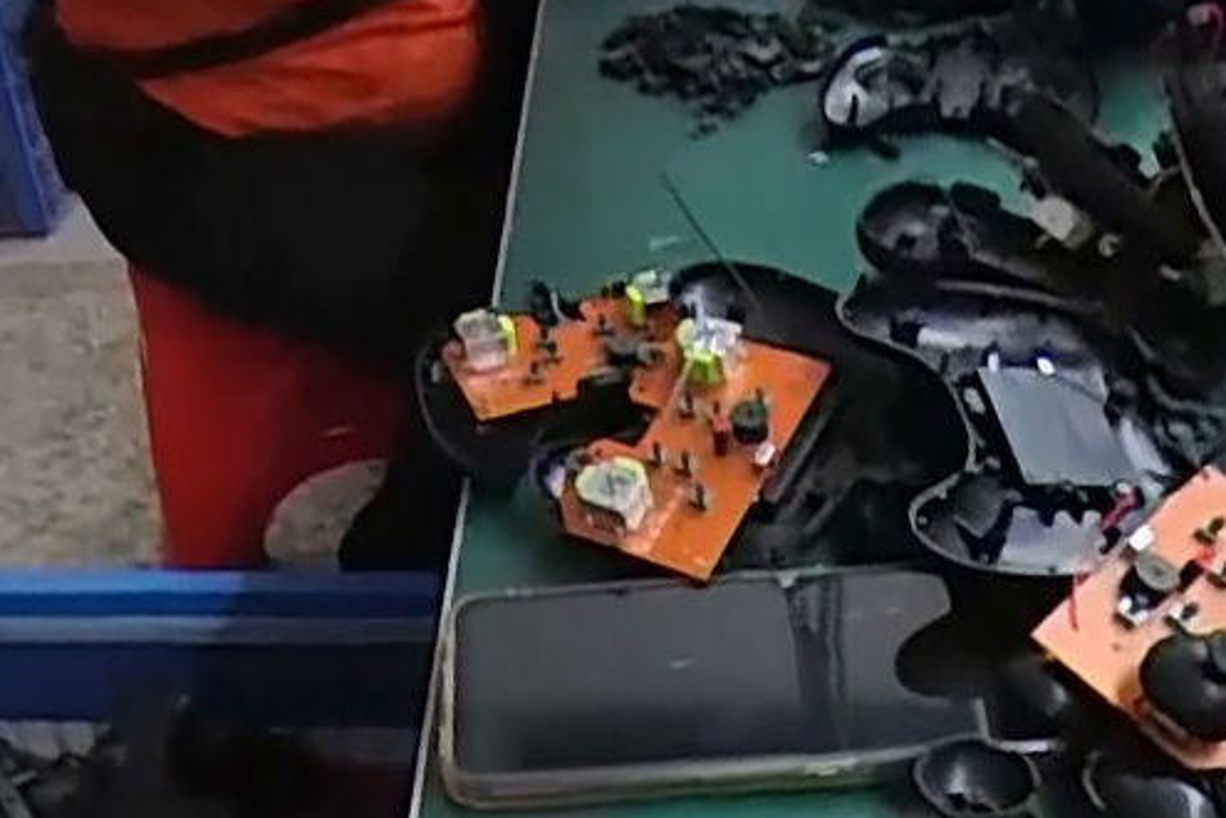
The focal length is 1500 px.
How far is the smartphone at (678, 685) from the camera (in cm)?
41.7
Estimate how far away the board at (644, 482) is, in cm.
50.1
